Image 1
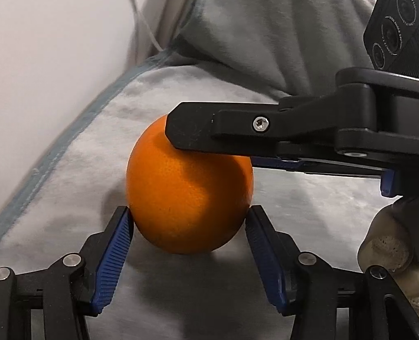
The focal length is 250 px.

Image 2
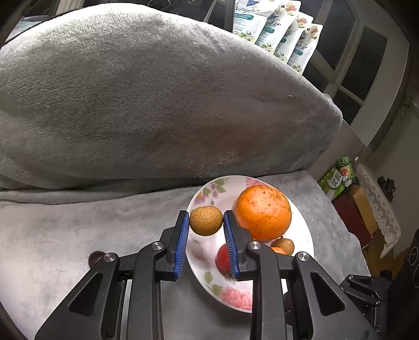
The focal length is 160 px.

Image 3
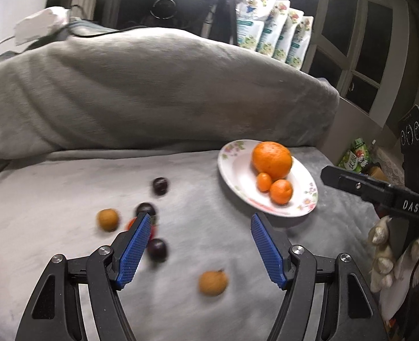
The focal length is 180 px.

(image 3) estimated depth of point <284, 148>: 11 in
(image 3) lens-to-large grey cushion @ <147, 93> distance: 8 in
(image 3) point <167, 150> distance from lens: 12 in
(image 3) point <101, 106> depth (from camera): 8 in
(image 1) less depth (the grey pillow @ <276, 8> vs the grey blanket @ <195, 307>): the grey blanket
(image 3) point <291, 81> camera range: 12 in
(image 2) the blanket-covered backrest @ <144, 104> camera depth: 4 in
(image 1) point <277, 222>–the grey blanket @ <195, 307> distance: 4 in
